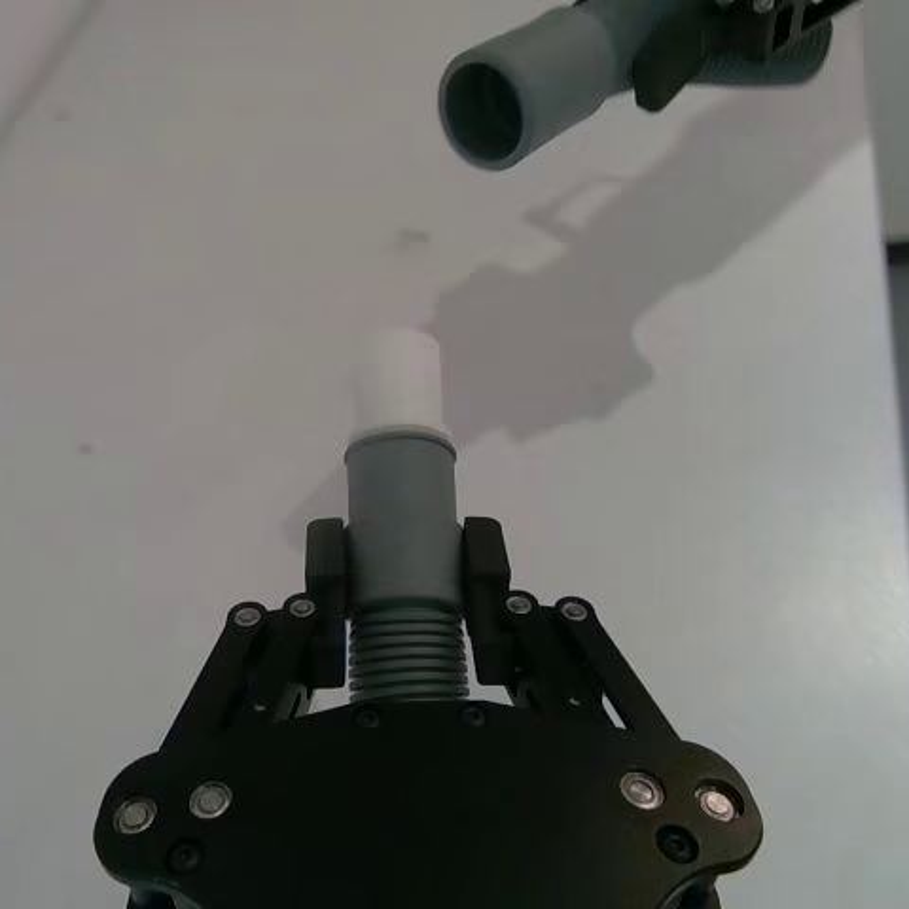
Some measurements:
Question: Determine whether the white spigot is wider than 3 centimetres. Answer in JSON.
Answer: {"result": false}

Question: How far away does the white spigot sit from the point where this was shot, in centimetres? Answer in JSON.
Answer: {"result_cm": 17.6}

